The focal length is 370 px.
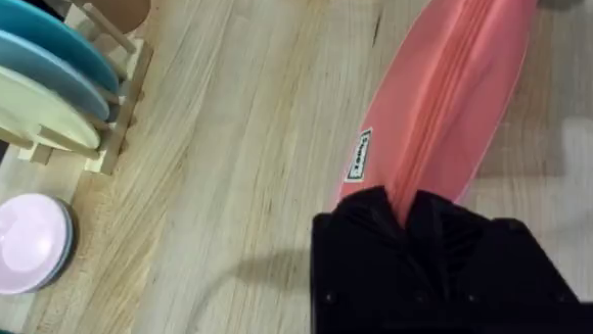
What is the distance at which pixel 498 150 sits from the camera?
10.59 inches

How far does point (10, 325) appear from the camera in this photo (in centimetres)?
29.7

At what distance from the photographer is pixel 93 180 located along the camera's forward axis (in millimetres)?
324

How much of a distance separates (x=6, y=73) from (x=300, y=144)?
19.6 centimetres

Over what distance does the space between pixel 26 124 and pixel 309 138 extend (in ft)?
0.74

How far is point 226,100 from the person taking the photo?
32.4cm

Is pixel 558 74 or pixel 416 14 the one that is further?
pixel 416 14

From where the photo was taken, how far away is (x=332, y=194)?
0.28 m

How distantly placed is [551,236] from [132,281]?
0.997 ft

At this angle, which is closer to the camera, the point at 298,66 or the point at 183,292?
the point at 183,292

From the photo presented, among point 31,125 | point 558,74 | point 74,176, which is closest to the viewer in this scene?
point 558,74

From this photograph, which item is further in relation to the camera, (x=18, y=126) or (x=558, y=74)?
(x=18, y=126)

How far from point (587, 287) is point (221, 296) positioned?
0.804 feet

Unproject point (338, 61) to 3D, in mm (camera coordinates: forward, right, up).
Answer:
(315, 36, 89)

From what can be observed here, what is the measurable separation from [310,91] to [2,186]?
28.8 cm

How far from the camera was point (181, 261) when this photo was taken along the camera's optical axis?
11.30 inches

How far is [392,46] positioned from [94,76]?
237 mm

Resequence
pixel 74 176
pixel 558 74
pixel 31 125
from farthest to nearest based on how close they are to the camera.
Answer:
pixel 74 176 > pixel 31 125 > pixel 558 74

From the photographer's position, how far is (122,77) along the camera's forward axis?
326mm

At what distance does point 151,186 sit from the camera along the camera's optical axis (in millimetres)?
312

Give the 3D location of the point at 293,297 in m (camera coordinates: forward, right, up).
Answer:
(0.264, -0.002, -0.093)

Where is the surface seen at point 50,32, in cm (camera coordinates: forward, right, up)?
(25.3, -16.5, 9.0)

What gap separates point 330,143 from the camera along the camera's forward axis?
29.4 centimetres
